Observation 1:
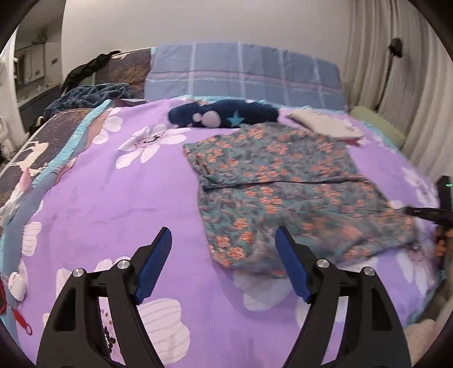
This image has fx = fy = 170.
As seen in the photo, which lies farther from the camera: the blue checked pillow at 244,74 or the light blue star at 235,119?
The farther one is the blue checked pillow.
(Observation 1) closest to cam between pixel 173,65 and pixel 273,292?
I'd say pixel 273,292.
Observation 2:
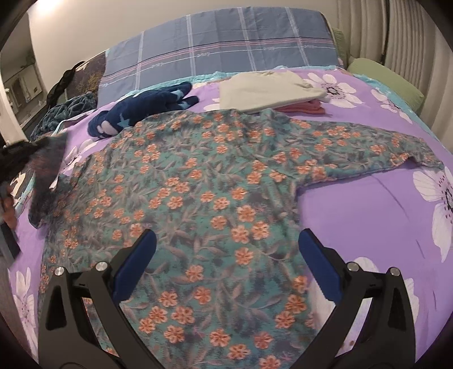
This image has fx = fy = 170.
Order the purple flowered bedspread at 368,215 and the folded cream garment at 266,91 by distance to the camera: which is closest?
The purple flowered bedspread is nearer the lens.
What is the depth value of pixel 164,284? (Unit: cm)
Pixel 164,284 sits about 15 centimeters away.
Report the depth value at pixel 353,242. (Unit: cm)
Looks like 14 centimeters.
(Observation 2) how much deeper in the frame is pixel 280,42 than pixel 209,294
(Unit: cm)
59 centimeters behind.
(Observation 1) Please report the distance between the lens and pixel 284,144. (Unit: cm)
41 centimeters.
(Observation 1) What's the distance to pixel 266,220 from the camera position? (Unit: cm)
Estimated at 25 centimeters.
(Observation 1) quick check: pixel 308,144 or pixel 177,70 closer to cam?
Pixel 308,144 is the nearer one.
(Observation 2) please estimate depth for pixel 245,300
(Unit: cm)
It's 13 centimeters away.
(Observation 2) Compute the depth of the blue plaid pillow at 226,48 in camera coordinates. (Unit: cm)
About 75 centimeters.
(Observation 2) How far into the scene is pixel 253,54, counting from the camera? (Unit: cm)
Maybe 76 centimeters.
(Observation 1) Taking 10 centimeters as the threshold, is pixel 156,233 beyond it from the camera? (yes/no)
yes
